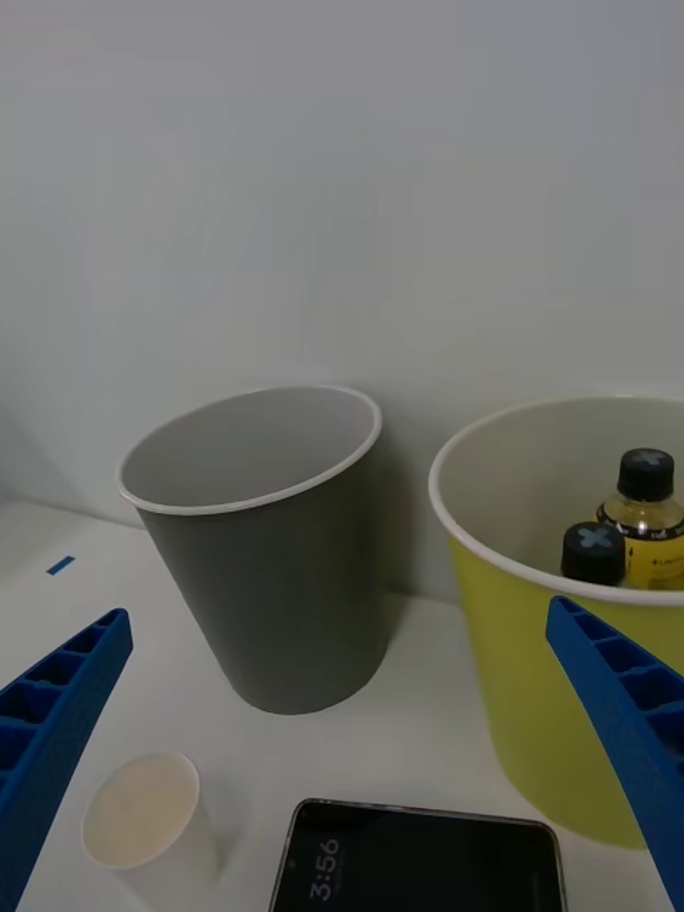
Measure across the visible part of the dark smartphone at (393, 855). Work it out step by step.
Real size ≈ 16.1 cm
Edge pixels: (284, 855), (559, 855)
Apparent size = 559 - 284 = 275 px
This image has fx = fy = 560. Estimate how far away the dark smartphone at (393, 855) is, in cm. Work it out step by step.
Depth = focal length · real size / apparent size = 560 · 16.1 / 275 = 32.8 cm
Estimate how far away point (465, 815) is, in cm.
34.1
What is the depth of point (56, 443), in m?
0.794
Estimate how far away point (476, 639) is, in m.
0.334
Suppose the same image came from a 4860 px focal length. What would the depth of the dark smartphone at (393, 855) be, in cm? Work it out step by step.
Depth = focal length · real size / apparent size = 4860 · 16.1 / 275 = 284.5 cm
